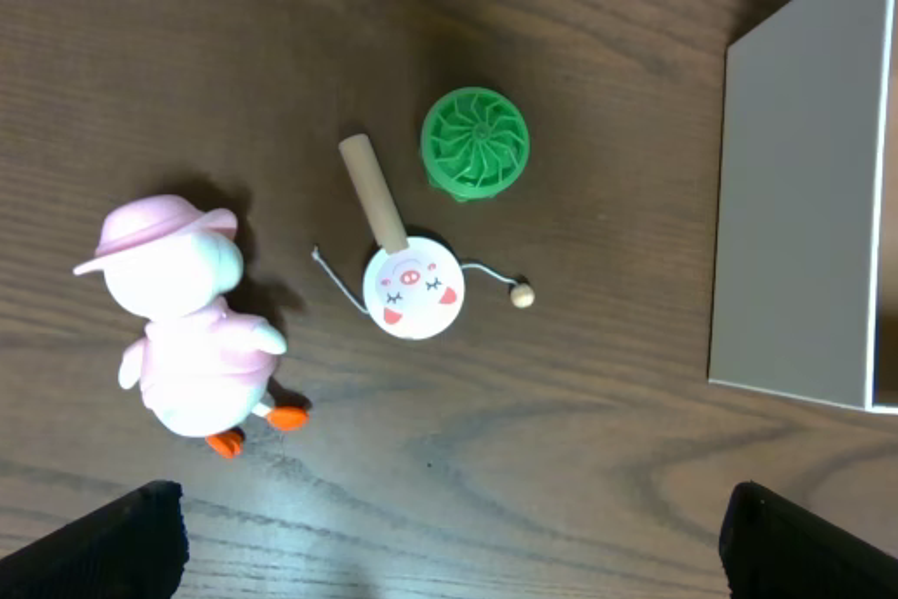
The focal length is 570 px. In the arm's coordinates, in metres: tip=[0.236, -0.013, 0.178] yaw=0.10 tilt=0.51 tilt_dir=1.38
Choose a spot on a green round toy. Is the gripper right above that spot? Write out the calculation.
Green round toy: pixel (473, 129)
Going straight down, the gripper lands at: (382, 392)
Error right in the image: about 0.039 m
Error up in the image: about 0.124 m
Image right, in the arm's axes = (cos(yaw), sin(yaw)) = (cos(0.10), sin(0.10)) = (0.995, 0.100)
Image up, in the arm's axes = (-sin(yaw), cos(yaw)) = (-0.100, 0.995)
Move = error right * image right + error up * image up = 0.039 * (0.995, 0.100) + 0.124 * (-0.100, 0.995) = (0.026, 0.127) m
Target = tip + move = (0.236, -0.013) + (0.026, 0.127) = (0.262, 0.114) m
Length of the move = sqrt(0.026^2 + 0.127^2) = 0.130 m
Lined up (within 0.02 m)? 0.130 >= 0.02, so no
